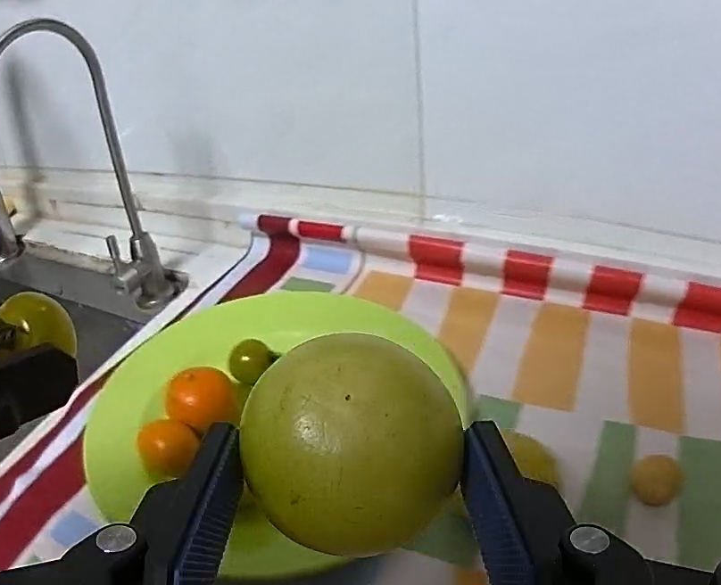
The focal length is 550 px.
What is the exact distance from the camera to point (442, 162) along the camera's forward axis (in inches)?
15.88

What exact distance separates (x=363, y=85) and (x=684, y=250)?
0.270 meters

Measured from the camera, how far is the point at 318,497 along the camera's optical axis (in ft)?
0.323

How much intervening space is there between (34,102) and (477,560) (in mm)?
653

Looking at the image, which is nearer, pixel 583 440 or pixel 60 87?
pixel 583 440

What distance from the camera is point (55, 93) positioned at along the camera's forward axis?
52.7 cm

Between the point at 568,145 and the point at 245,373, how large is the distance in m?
0.265

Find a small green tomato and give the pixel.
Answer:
(251, 359)

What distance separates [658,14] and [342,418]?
32.8 cm

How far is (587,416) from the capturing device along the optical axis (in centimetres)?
30.3

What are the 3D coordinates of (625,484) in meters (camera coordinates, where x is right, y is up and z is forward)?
(0.143, -0.104, 0.259)

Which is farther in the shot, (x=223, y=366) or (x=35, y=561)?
(x=223, y=366)

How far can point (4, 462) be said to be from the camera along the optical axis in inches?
11.59

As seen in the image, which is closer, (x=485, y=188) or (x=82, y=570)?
(x=82, y=570)

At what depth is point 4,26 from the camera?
0.502 m

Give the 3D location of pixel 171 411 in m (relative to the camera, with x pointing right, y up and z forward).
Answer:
(-0.107, -0.068, 0.296)

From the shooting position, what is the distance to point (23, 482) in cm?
27.9

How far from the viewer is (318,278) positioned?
45.2 cm

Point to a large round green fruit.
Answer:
(353, 457)
